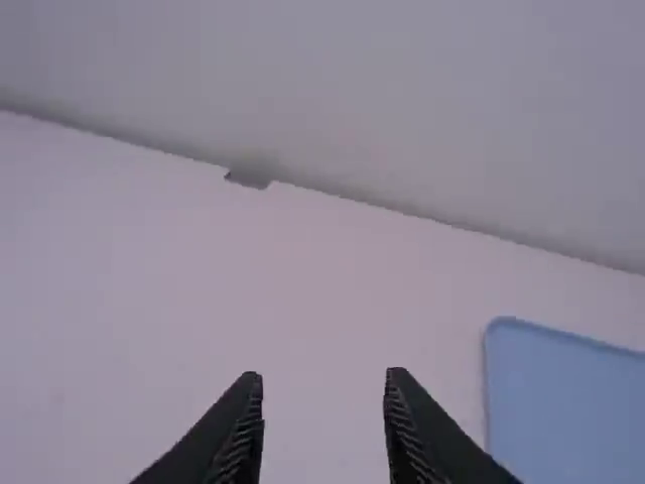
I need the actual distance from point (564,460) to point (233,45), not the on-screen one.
0.583 meters
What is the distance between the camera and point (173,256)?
0.461 meters
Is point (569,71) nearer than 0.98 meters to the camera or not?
yes
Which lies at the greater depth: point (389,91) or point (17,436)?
point (389,91)
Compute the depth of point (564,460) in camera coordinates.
0.341 meters
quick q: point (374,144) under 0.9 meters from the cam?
yes
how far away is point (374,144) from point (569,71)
0.240 meters
